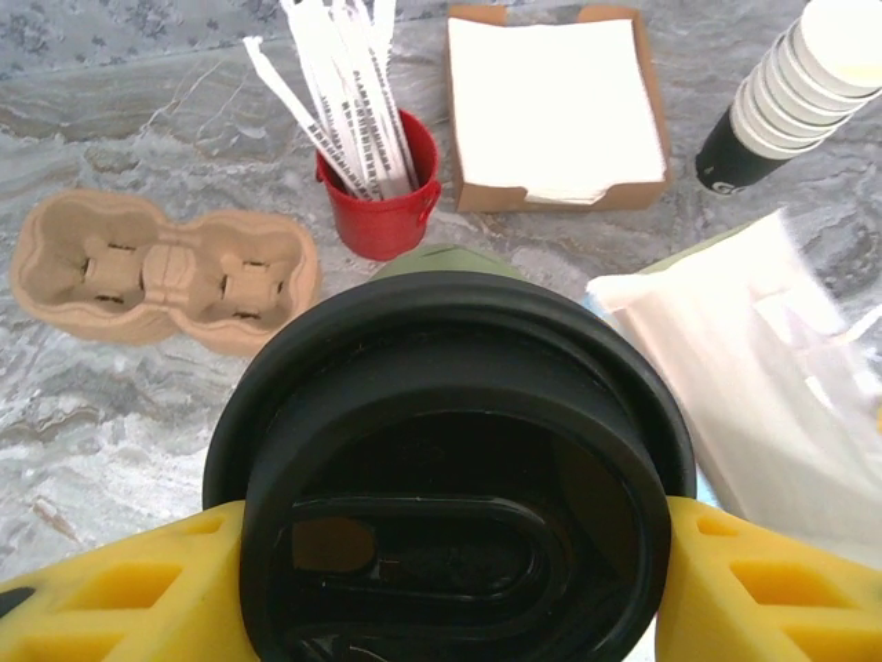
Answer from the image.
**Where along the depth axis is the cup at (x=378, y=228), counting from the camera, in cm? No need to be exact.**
47 cm

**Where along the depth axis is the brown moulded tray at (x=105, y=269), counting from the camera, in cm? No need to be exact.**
43 cm

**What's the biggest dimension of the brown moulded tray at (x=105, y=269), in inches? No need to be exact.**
9 in

